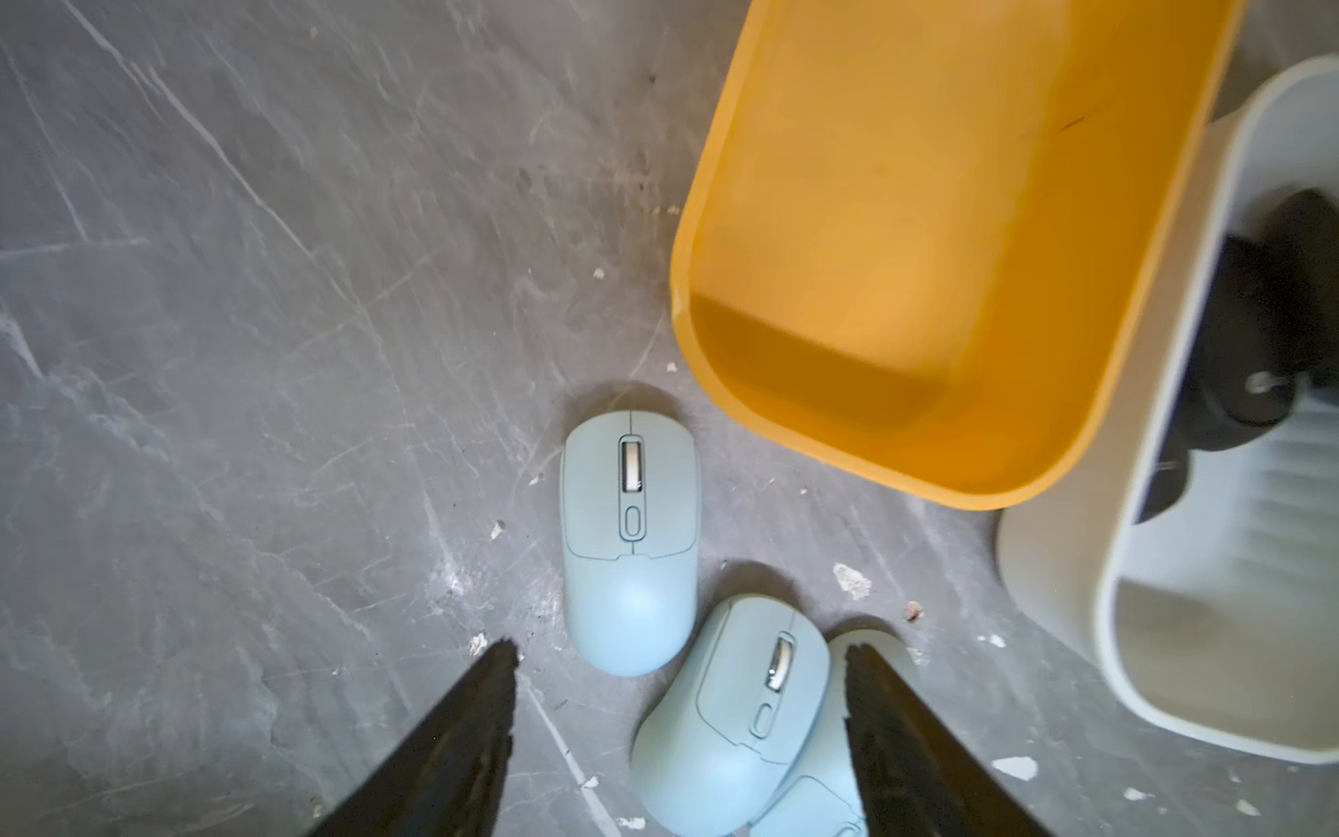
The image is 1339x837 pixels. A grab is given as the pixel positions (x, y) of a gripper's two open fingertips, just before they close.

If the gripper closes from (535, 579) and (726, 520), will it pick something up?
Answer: Yes

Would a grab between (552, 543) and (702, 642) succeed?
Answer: No

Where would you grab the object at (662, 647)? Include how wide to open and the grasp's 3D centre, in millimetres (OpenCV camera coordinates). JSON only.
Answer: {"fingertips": [[540, 539], [719, 522]], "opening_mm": 78, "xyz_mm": [-18, 51, 204]}

